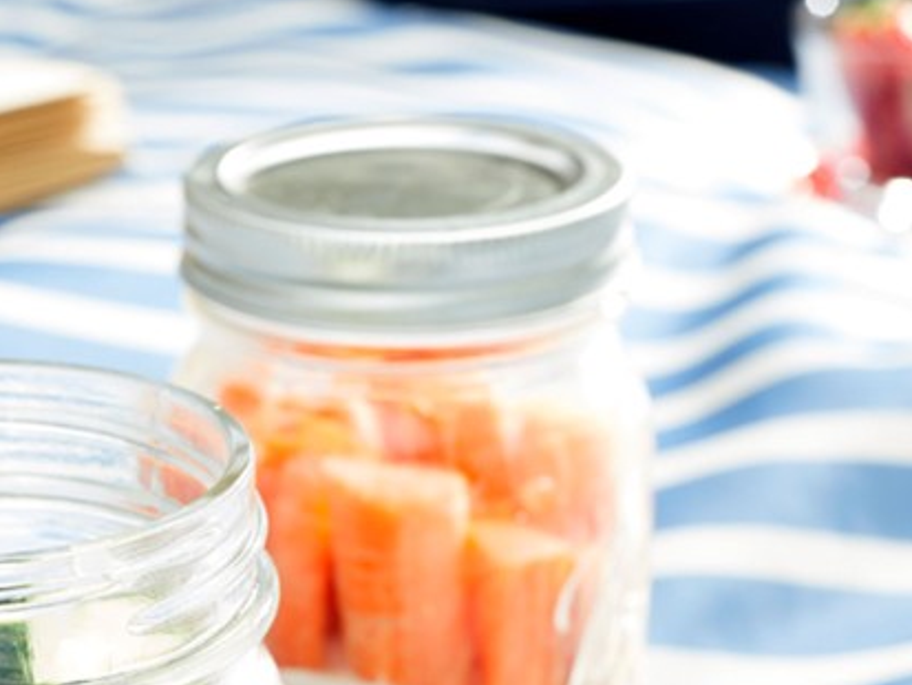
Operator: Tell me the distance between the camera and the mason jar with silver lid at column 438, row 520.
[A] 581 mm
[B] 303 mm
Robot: A
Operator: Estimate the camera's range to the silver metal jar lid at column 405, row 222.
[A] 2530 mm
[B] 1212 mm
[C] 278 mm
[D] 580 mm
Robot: D
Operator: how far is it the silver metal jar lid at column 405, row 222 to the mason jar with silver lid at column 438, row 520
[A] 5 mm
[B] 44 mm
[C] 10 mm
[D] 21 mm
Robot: B
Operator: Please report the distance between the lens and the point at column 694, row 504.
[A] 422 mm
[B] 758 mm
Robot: B
